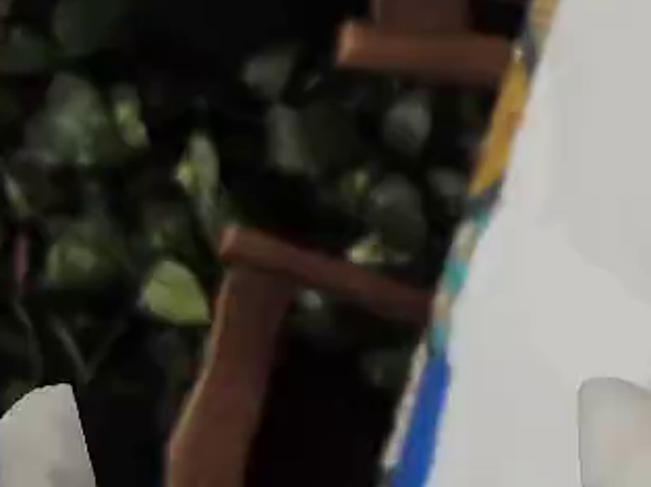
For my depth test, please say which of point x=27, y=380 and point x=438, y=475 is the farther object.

I'd go with point x=27, y=380.

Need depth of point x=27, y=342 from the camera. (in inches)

Estimated at 39.2in.

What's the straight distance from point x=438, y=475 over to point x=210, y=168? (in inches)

Looks like 18.1in.

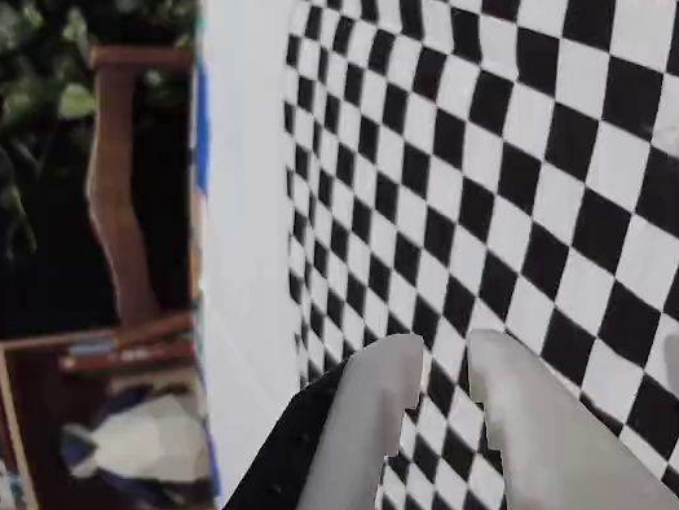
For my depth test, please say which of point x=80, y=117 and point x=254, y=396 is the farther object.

I'd go with point x=80, y=117.

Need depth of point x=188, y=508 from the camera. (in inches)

Estimated at 58.8in.

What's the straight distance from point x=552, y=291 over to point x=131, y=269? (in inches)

Looks like 27.7in.

